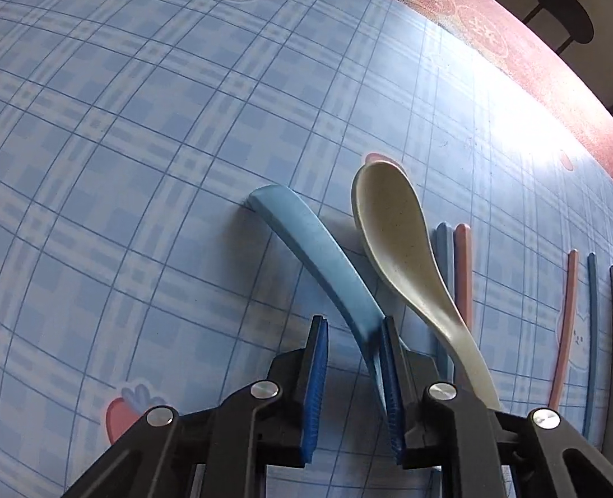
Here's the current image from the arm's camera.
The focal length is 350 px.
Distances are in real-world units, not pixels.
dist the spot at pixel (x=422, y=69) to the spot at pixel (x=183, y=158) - 173 millimeters
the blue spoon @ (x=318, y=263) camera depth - 121 millimeters
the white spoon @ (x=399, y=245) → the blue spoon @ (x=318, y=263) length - 42 millimeters
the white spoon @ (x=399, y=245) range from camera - 143 millimeters
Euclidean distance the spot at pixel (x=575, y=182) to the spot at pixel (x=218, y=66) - 313 millimeters
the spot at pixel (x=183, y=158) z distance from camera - 135 millimeters
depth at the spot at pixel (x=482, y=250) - 176 millimeters
